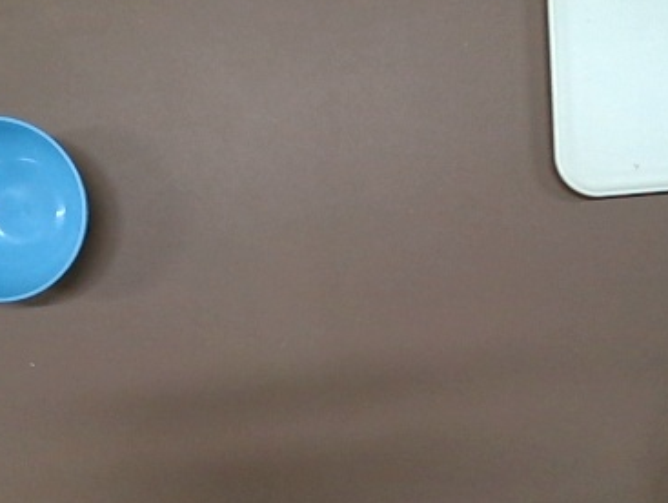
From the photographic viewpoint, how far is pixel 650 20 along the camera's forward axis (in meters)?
0.571

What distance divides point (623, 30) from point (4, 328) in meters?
0.538

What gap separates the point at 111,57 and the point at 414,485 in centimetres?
41.7

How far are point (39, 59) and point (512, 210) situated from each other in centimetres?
38.8

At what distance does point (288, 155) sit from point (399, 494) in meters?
0.288

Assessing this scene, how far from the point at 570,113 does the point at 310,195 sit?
0.210 meters

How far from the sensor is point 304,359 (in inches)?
22.16

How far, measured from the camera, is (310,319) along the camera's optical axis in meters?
0.562

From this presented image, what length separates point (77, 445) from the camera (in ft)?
1.814

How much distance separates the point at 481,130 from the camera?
1.854 ft

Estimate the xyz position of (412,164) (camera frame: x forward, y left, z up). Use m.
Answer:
(0.563, -0.060, 0.066)

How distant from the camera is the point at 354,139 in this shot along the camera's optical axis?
22.01 inches

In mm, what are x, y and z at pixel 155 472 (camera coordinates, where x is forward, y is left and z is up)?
(558, 146, -182)

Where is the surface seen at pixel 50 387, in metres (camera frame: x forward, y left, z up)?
(0.550, 0.231, -0.110)

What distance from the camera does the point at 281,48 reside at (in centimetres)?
55.3

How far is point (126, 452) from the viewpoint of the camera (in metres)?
0.556

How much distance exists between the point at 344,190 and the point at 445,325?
0.133 meters

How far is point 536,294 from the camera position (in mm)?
573
